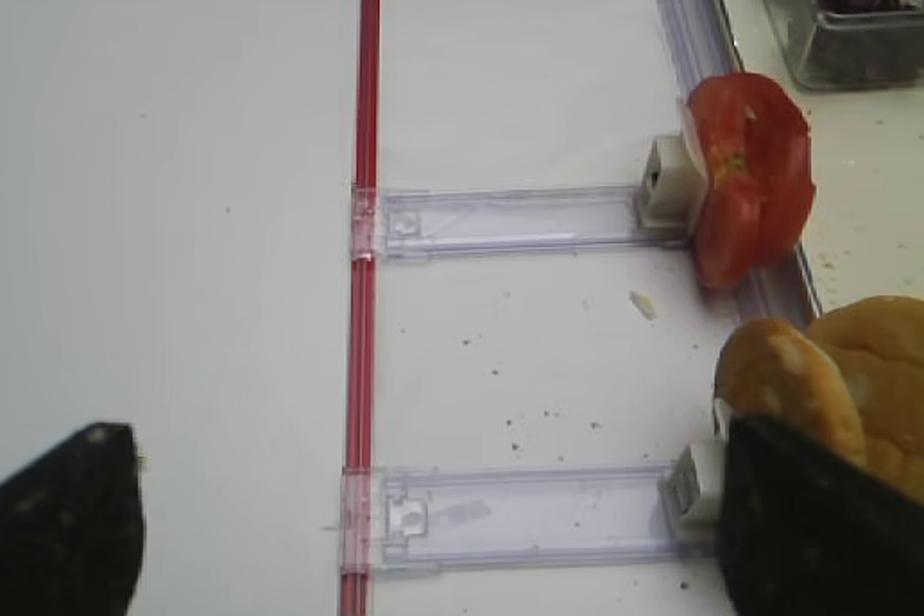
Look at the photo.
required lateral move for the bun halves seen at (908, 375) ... Right
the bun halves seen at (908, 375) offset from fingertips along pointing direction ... 0.135 metres
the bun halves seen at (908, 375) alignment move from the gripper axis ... Right 0.147 metres, down 0.055 metres
